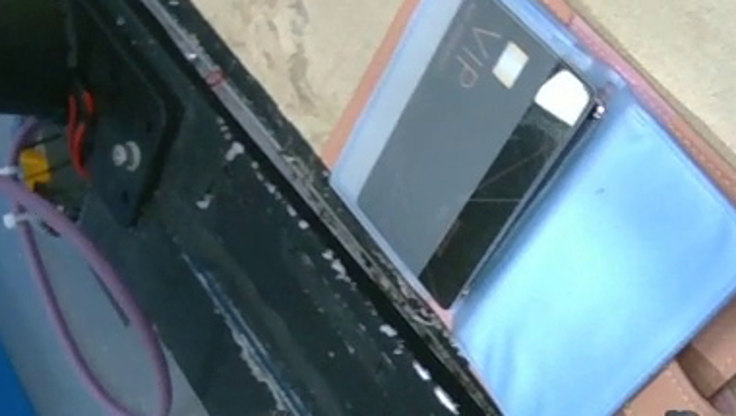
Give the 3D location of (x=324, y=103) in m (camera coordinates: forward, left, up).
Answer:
(0.323, 0.015, 0.038)

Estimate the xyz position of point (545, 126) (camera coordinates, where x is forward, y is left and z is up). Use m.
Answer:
(0.233, -0.050, 0.023)

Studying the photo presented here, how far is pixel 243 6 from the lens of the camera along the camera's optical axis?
1.176ft

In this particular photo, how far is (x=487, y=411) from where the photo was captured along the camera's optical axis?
269 millimetres

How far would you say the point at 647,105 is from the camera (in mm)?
217

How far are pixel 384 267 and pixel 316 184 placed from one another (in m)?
0.05

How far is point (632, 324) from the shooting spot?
0.21 metres

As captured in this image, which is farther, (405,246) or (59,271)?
(59,271)

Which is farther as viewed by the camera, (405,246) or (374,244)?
(374,244)

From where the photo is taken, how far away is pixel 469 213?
25.5 cm

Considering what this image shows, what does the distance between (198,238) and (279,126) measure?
0.07 meters

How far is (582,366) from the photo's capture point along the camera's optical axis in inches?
8.82

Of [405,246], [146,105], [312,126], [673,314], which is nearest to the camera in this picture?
[673,314]

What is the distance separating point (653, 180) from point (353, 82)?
13.3cm

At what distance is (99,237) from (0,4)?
11.5 cm

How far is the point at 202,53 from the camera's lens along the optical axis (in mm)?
383

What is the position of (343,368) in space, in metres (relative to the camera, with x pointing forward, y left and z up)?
(0.316, 0.009, -0.060)

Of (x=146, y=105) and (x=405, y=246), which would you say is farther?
(x=146, y=105)

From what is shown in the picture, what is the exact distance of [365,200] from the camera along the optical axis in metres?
0.29

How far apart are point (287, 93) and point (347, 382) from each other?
114mm

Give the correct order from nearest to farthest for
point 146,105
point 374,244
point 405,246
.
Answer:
point 405,246, point 374,244, point 146,105

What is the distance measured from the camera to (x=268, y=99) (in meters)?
0.35

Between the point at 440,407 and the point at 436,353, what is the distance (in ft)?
0.06
